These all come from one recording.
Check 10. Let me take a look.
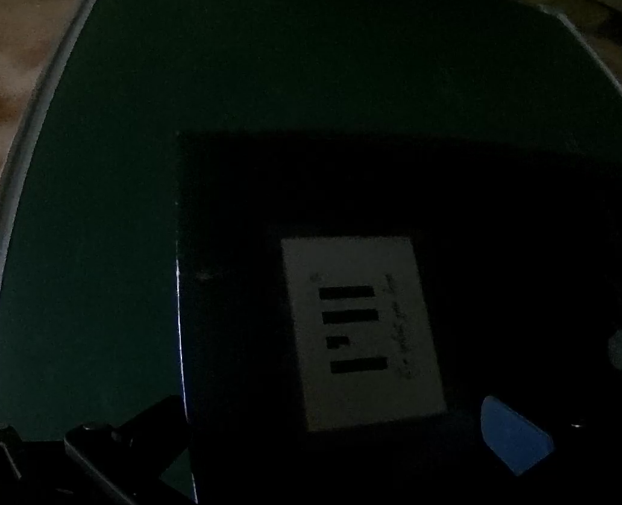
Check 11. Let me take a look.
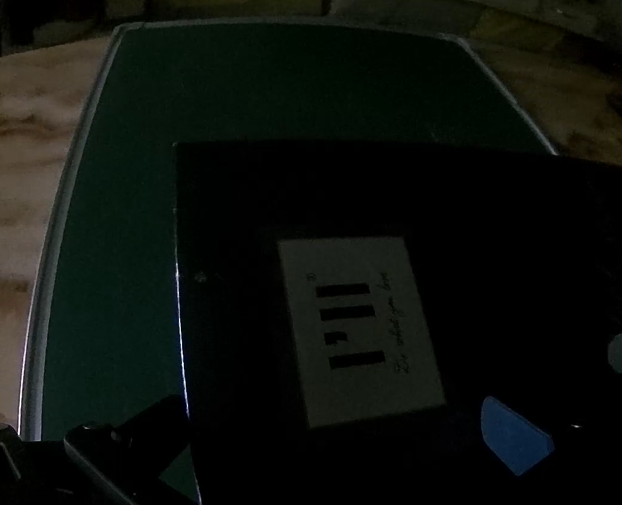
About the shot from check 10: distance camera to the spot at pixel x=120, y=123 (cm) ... 24.0
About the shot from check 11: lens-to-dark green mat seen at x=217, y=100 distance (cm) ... 47.0
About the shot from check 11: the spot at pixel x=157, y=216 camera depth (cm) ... 36.0
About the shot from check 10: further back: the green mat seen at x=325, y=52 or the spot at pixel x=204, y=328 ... green mat seen at x=325, y=52
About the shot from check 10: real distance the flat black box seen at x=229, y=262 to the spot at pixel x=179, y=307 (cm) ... 3.2
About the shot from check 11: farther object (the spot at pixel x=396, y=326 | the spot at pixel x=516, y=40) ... spot at pixel x=516, y=40
